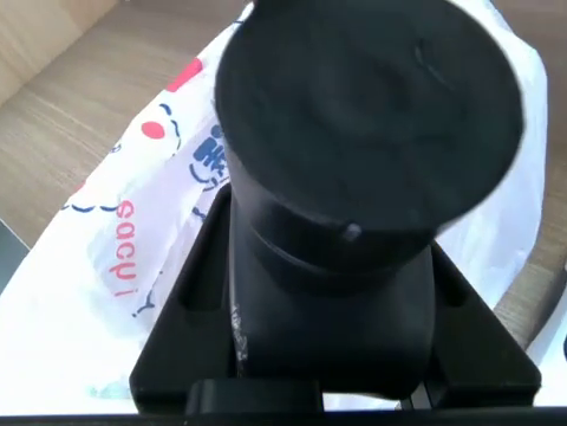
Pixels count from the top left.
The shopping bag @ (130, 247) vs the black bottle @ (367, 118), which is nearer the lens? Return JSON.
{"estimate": "black bottle"}
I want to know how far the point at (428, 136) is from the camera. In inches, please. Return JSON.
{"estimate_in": 1.8}
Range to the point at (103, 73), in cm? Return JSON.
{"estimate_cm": 47.1}
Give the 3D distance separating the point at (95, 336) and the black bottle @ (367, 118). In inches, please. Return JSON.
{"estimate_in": 7.9}
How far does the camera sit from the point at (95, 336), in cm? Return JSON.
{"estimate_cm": 19.6}
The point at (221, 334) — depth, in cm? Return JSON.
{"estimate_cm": 7.8}
